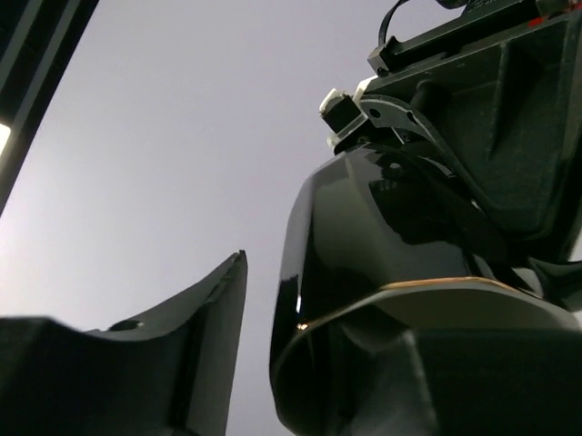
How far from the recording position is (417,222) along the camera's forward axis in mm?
110

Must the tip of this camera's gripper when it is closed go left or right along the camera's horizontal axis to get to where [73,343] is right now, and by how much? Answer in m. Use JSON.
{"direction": "left", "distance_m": 0.022}

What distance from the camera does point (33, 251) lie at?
74.8cm

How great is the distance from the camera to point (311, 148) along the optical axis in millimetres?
648

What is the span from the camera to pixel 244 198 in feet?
2.202

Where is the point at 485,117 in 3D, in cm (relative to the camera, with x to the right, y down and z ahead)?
(7.3, -3.9, 13.2)

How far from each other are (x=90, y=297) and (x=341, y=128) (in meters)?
0.679

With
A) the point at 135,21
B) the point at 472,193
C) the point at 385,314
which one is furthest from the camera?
the point at 135,21

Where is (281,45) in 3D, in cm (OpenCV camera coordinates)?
(-1.6, -33.6, 68.1)

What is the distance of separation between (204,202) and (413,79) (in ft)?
1.864

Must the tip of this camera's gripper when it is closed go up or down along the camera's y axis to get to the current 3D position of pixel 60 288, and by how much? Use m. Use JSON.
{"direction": "down", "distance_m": 0.123}

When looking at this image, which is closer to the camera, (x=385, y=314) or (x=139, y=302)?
(x=385, y=314)

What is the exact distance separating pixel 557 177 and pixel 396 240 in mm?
49

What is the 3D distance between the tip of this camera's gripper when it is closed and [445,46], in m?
0.126

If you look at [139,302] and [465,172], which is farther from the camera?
[139,302]

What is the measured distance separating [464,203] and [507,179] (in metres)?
0.014

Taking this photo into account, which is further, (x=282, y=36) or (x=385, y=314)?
(x=282, y=36)

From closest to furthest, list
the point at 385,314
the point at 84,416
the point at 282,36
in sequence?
the point at 84,416 → the point at 385,314 → the point at 282,36

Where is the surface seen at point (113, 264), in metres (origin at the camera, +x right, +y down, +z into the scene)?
(-0.354, 0.089, 0.711)

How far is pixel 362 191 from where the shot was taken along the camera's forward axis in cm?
12.3

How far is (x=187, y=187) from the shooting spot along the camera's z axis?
2.283 feet

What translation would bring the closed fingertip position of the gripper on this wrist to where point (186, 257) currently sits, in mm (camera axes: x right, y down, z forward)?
(-192, 54, 535)

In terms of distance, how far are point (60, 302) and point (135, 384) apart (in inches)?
31.84

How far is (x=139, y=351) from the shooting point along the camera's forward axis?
64 millimetres

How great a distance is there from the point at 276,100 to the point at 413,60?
1.715ft

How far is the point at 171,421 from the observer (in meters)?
0.081

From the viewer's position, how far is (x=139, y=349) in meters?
0.064
